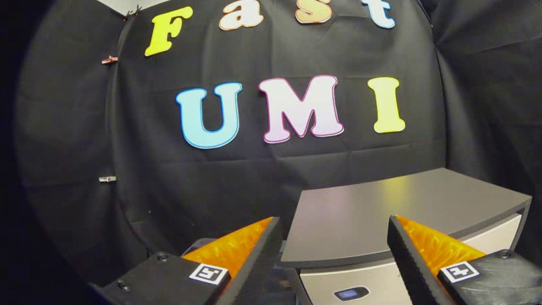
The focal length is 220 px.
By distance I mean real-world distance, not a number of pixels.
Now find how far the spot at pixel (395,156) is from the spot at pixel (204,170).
The 3D distance between the spot at pixel (204,170) and the spot at pixel (395,156) comes to 34.5 in.

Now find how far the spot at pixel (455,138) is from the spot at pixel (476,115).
The 3D distance between the spot at pixel (476,115) and the spot at pixel (455,138) comes to 6.6 in.

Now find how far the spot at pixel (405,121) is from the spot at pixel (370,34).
The 3D distance between the spot at pixel (370,34) and the spot at pixel (405,121) comes to 21.7 in.

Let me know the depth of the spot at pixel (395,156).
The distance between the camera and the spot at pixel (395,156) comes out to 34.9 in.

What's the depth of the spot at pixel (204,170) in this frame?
The z-distance from the camera to the spot at pixel (204,170) is 38.5 in.

